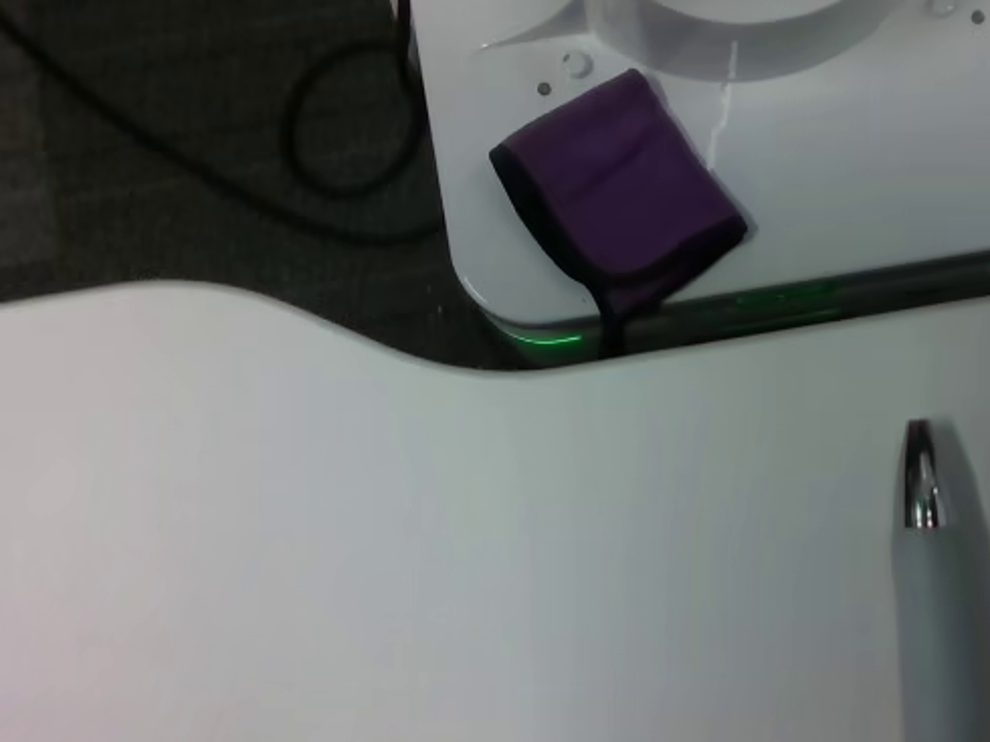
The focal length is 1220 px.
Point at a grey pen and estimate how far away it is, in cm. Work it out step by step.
Pixel: (942, 654)
Opposite edges: (900, 644), (980, 639)
Apparent size = √((980 − 900)² + (644 − 639)²) = 80 px
Physical size ≈ 1.2 cm
Distance from the camera = focal length × physical size ÷ apparent size = 1220 × 1.2 ÷ 80 = 18.3 cm
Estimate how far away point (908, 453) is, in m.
0.191
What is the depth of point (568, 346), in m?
0.751
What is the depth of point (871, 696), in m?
0.188
